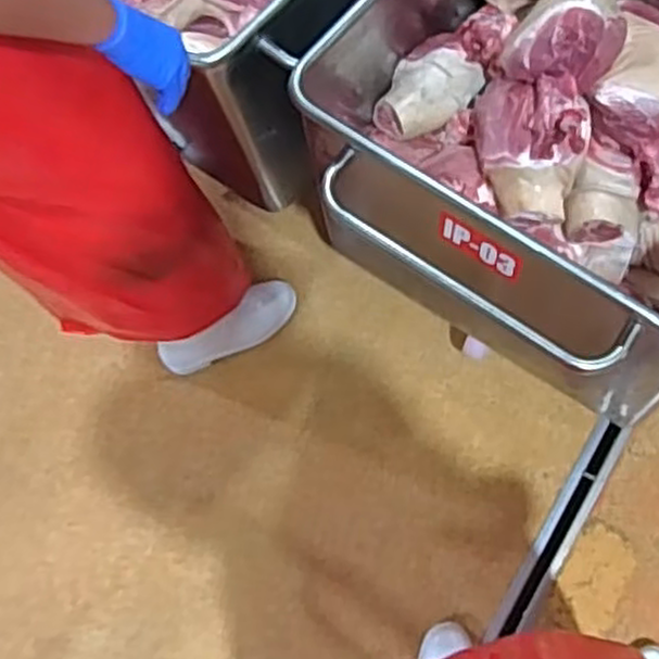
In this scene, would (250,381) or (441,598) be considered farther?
(250,381)

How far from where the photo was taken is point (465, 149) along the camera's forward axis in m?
1.200

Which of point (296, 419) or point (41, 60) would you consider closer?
point (41, 60)

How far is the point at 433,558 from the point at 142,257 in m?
0.697

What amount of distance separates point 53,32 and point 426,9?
72.5 cm

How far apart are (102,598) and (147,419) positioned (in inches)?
11.29

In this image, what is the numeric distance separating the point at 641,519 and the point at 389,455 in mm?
454

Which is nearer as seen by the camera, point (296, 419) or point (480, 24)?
point (480, 24)

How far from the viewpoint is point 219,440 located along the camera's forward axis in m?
1.554

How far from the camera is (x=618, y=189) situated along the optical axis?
1095 mm

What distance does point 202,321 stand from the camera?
1.468 m

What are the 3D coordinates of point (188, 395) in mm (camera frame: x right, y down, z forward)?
(-244, 107, 1584)

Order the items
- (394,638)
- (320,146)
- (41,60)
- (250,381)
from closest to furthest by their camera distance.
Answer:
(41,60)
(320,146)
(394,638)
(250,381)

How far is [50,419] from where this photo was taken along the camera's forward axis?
5.253 feet

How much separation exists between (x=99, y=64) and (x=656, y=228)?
82.6 cm

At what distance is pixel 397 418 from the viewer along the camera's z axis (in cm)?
151.7

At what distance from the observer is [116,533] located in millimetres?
1530

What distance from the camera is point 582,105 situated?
3.465 ft

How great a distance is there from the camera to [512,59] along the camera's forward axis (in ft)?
3.482

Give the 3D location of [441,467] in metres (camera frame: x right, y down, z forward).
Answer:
(0.208, 0.236, 1.483)

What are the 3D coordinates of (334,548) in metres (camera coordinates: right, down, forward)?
(0.023, 0.360, 1.478)

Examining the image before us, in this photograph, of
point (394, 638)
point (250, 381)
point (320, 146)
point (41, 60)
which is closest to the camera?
point (41, 60)

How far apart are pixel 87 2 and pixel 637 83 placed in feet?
2.338
